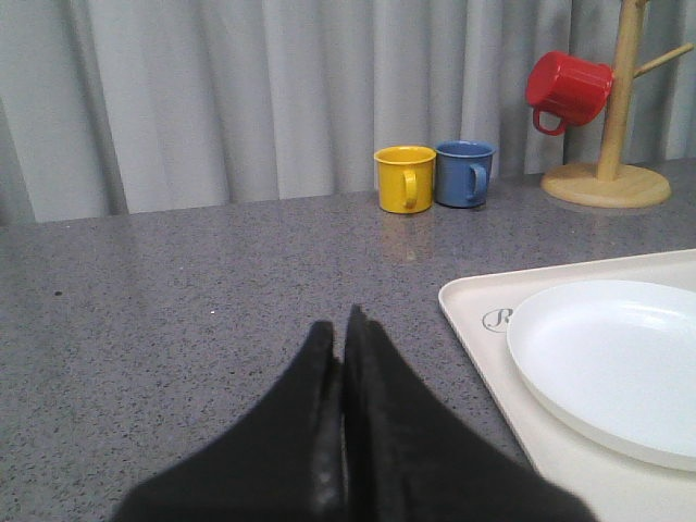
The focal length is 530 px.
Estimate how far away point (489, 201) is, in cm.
68.7
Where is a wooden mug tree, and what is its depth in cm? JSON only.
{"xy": [607, 184], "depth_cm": 68.4}
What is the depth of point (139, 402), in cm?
36.8
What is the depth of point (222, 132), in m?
0.698
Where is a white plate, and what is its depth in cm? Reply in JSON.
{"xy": [603, 350], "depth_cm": 38.7}
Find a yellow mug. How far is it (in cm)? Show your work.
Pixel: (405, 165)
Edges: (378, 179), (433, 179)
Apparent span = 433 - 378 = 55 px
True span ~ 6.6 cm
Depth = focal length * true span / apparent span = 530 * 6.6 / 55 = 63.6 cm
